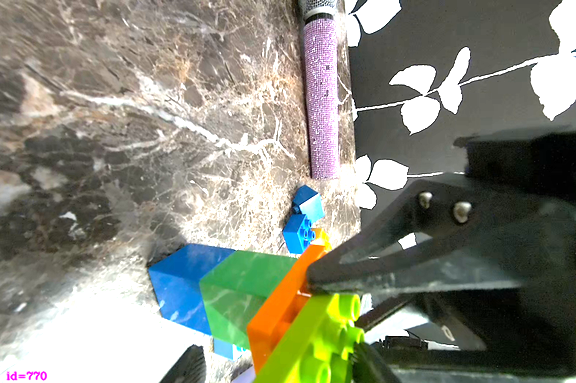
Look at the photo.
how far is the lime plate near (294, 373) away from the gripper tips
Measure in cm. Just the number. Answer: 3.1
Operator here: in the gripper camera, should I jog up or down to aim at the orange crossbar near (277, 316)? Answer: up
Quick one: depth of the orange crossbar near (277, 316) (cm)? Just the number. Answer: 8.6
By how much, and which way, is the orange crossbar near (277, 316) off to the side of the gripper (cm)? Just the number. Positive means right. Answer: 0.1
